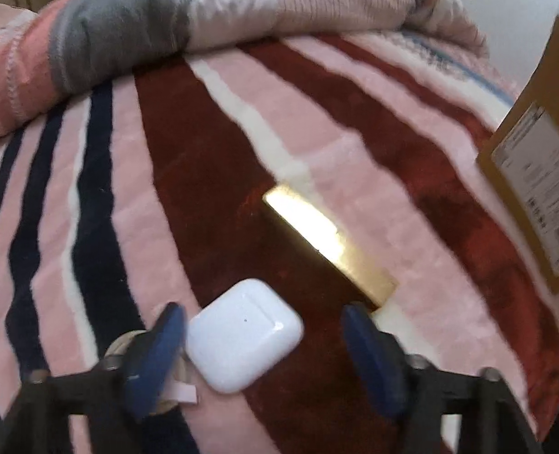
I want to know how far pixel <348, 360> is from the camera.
~13 cm
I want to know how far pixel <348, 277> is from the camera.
~14 cm
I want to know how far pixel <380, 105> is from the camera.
~25 cm
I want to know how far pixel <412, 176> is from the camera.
~20 cm
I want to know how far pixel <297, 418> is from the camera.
~11 cm
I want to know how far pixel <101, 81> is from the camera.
~29 cm
